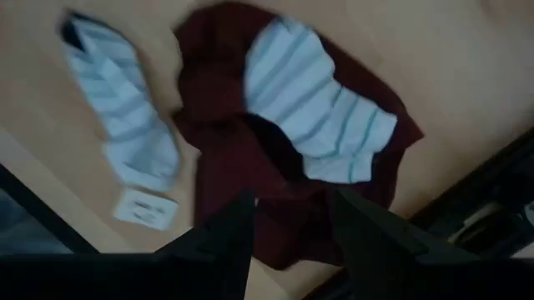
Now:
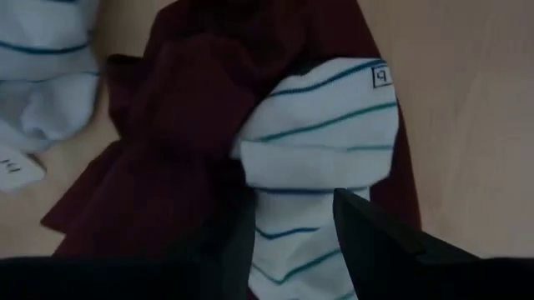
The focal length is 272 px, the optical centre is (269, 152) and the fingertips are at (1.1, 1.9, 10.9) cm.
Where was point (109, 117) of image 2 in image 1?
[187, 146]
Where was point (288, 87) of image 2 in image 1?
[252, 63]
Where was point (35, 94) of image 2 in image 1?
[151, 156]
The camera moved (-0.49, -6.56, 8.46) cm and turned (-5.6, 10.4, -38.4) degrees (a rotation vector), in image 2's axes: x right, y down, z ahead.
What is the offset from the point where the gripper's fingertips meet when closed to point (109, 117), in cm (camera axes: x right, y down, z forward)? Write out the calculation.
In image 1: (187, 146)
Lens distortion: small
With the camera's turn undone = (187, 146) rotated by (5.6, -10.4, 38.4) degrees = (164, 49)
Disparity in y = 49 - 117 = -68 px
Pixels from centre = 49 - 152 = -103 px
Depth = (focal length * move down - pixels from centre * move ahead) / disparity = (272 * (-6.56) - (-103) * 8.46) / (-68) = (-1784.32 - (-871.38)) / (-68) = -912.94 / (-68) = 13.4 cm
Right of the camera = (x - centre x) * depth / focal length = (109 - 269) * 13.4 / 272 = -7.9 cm
Down from the camera = (y - centre y) * depth / focal length = (117 - 152) * 13.4 / 272 = -1.7 cm
Offset = (right, down, depth) - fingertips = (-7.9, -1.7, 13.4) - (1.1, 1.9, 10.9) = (-9.0, -3.6, 2.5) cm
Between the fingers? no
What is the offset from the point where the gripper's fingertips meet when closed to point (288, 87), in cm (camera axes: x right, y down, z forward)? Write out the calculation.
In image 1: (252, 63)
Lens distortion: small
With the camera's turn undone = (252, 63) rotated by (5.6, -10.4, 38.4) degrees = (275, 27)
Disparity in y = 27 - 87 = -60 px
Pixels from centre = 27 - 152 = -125 px
Depth = (focal length * move down - pixels from centre * move ahead) / disparity = (272 * (-6.56) - (-125) * 8.46) / (-60) = (-1784.32 - (-1057.5)) / (-60) = -726.82 / (-60) = 12.1 cm
Right of the camera = (x - centre x) * depth / focal length = (288 - 269) * 12.1 / 272 = 0.8 cm
Down from the camera = (y - centre y) * depth / focal length = (87 - 152) * 12.1 / 272 = -2.9 cm
Offset = (right, down, depth) - fingertips = (0.8, -2.9, 12.1) - (1.1, 1.9, 10.9) = (-0.3, -4.8, 1.2) cm
Between the fingers? no
